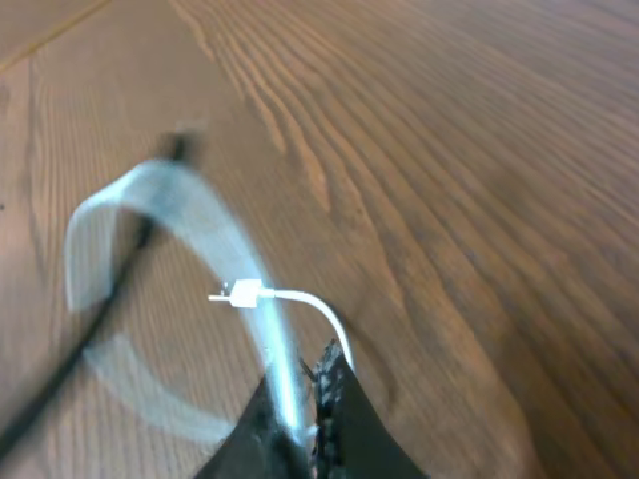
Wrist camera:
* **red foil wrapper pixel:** no red foil wrapper in view
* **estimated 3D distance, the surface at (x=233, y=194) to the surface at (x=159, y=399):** 4.9 inches
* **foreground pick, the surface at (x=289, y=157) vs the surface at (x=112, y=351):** the surface at (x=112, y=351)
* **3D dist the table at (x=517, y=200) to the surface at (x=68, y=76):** 19.1 inches
